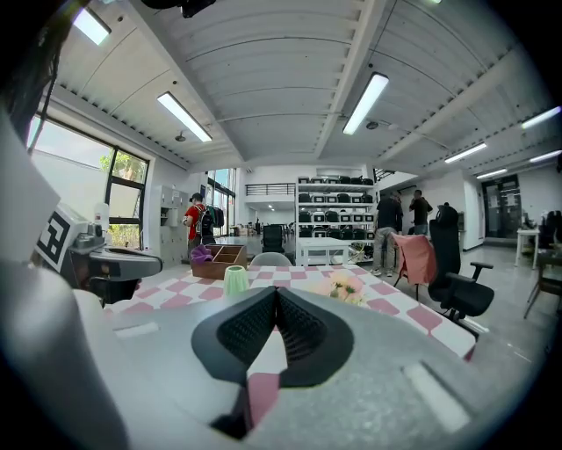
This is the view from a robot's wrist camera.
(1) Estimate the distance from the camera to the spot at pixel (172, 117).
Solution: The spot at pixel (172, 117) sits about 1.6 meters away.
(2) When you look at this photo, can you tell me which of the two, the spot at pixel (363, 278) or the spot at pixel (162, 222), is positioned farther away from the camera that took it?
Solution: The spot at pixel (162, 222) is more distant.
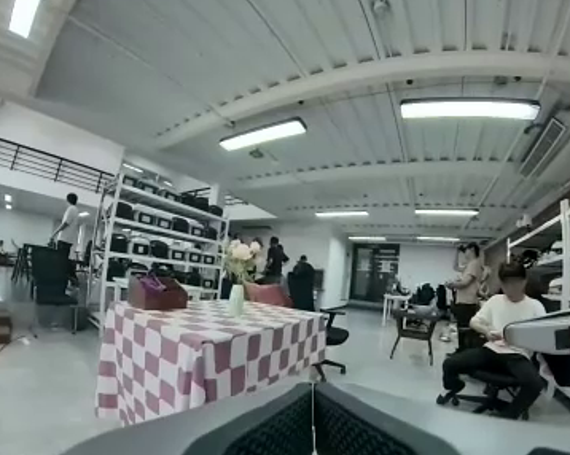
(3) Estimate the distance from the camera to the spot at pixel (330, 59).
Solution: The spot at pixel (330, 59) sits about 2.0 meters away.
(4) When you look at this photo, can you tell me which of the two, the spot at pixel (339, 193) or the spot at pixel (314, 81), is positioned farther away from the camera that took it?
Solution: The spot at pixel (339, 193) is more distant.
